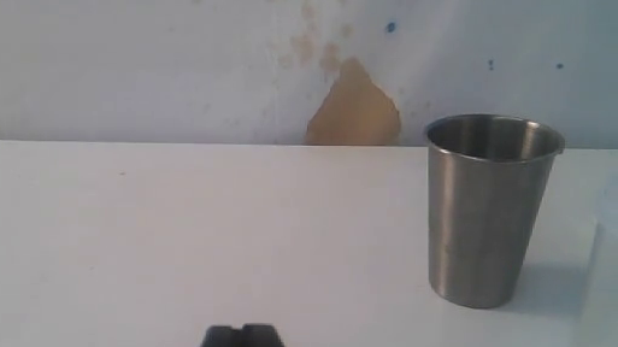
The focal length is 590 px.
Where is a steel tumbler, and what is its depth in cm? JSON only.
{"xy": [488, 209], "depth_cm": 39.2}
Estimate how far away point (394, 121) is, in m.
0.707
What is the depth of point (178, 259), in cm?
50.6
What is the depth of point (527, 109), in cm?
68.0
